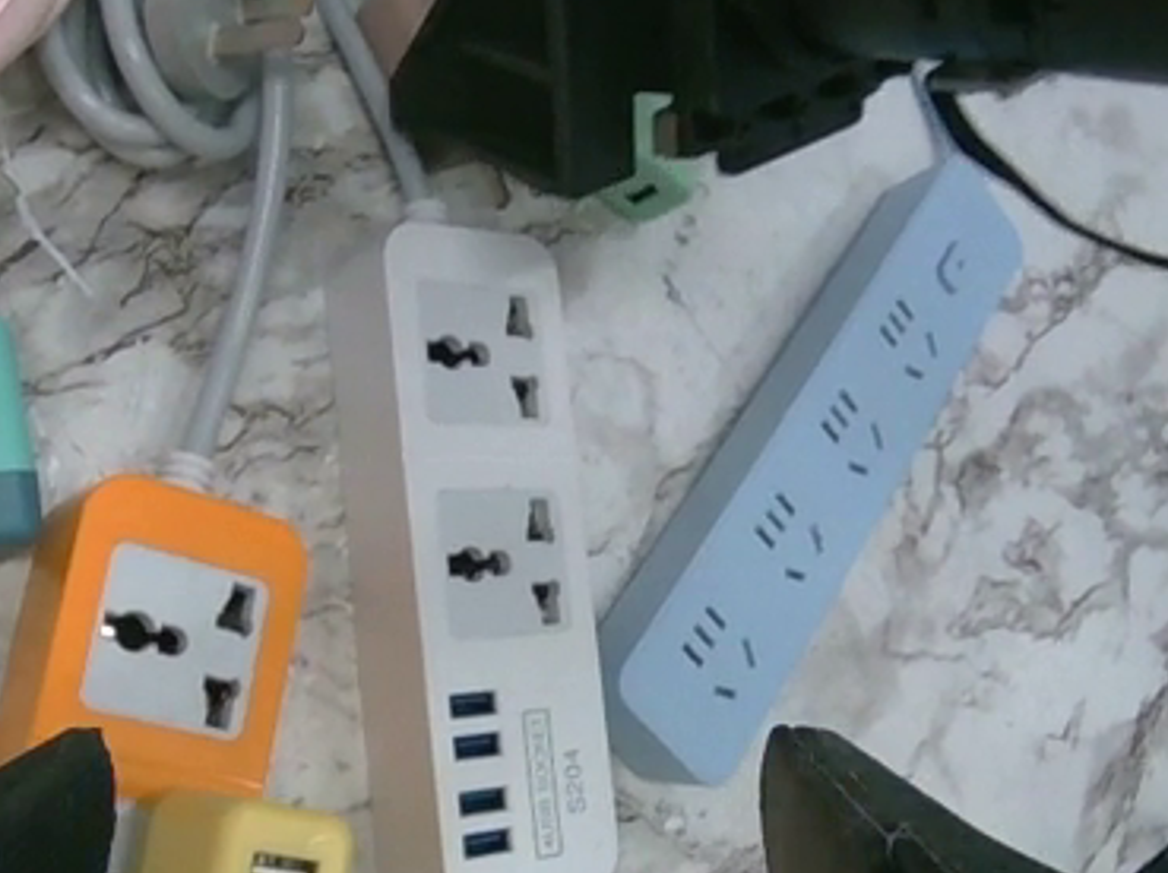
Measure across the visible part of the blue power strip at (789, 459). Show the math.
True span ≈ 4.9 cm
Edges: (732, 427), (880, 512)
Apparent span = √((880 - 732)² + (512 - 427)²) = 171 px
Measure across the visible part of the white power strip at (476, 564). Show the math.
True span ≈ 5.5 cm
Edges: (352, 575), (583, 555)
Apparent span = √((583 - 352)² + (575 - 555)²) = 232 px
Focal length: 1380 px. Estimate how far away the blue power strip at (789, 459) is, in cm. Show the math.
Distance from the camera = focal length × true span / apparent span = 1380 × 4.9 / 171 = 39.5 cm
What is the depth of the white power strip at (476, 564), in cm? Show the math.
Distance from the camera = focal length × true span / apparent span = 1380 × 5.5 / 232 = 32.7 cm
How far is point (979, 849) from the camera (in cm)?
10.7
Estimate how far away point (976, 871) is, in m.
0.100
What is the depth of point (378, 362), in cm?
31.4
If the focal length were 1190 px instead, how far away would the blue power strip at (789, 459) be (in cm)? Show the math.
Distance from the camera = focal length × true span / apparent span = 1190 × 4.9 / 171 = 34.1 cm
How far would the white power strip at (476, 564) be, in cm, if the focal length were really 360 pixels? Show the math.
Distance from the camera = focal length × true span / apparent span = 360 × 5.5 / 232 = 8.5 cm
